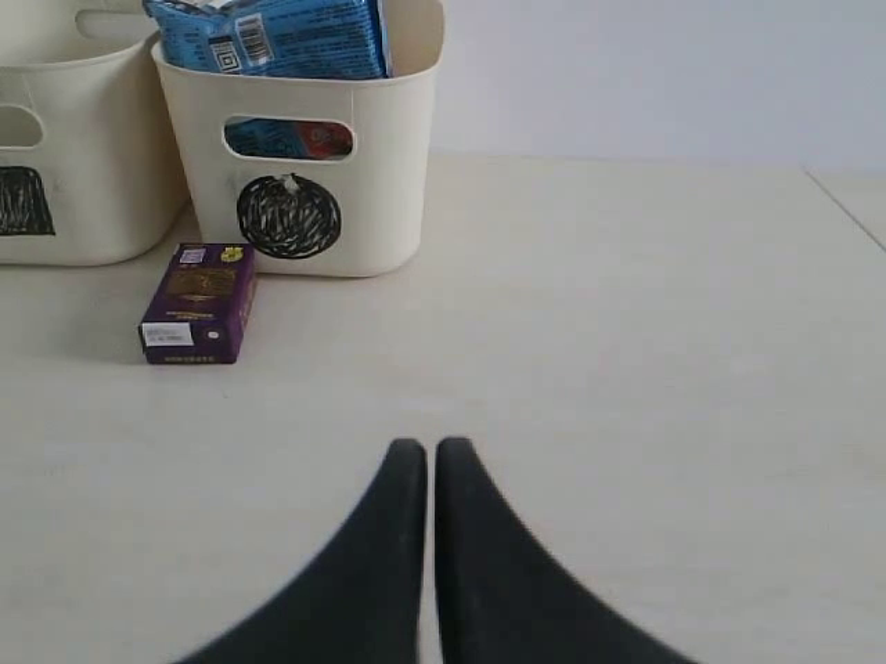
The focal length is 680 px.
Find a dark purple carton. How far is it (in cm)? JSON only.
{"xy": [195, 321], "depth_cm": 38.4}
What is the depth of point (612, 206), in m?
0.58
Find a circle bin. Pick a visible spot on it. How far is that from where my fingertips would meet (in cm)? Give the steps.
Where the fingertips would meet: at (437, 484), depth ~ 12.0 cm
Circle bin: at (352, 210), depth ~ 43.8 cm
Ahead = object depth - fingertip depth = 43.8 - 12.0 = 31.8 cm
Right of the fingertips ~ -5.6 cm
Down from the fingertips ~ -9.1 cm
Straight-line distance = sqrt(ahead**2 + right**2 + down**2) = sqrt(31.8**2 + (-5.6)**2 + (-9.1)**2) = 33.5 cm
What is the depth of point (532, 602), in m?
0.07
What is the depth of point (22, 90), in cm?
39.0
